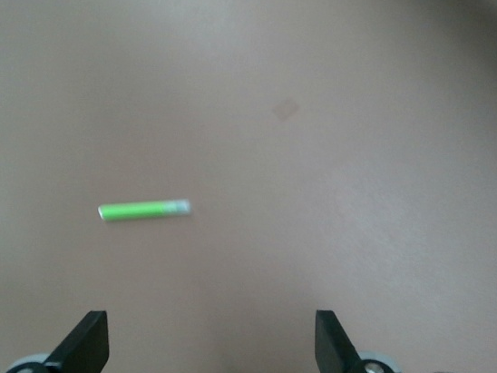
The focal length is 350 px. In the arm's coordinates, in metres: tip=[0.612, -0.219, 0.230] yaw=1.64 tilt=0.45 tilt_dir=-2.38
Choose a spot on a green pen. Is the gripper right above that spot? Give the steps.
Green pen: pixel (145, 209)
Going straight down, the gripper lands at: (291, 292)
Gap right in the picture ≈ -0.187 m
Gap up in the picture ≈ 0.107 m
Picture right, in the arm's axes = (cos(yaw), sin(yaw)) = (cos(1.64), sin(1.64)) = (-0.069, 0.998)
Picture up, in the arm's axes = (-sin(yaw), cos(yaw)) = (-0.998, -0.069)
Move = gap right × picture right + gap up × picture up = -0.187 × (-0.069, 0.998) + 0.107 × (-0.998, -0.069) = (-0.094, -0.194) m
Target = tip + move = (0.612, -0.219) + (-0.094, -0.194) = (0.518, -0.413) m
Distance to move = √((-0.094)² + (-0.194)²) = 0.216 m
Lined up (within 0.02 m)? 0.216 ≥ 0.02, so no
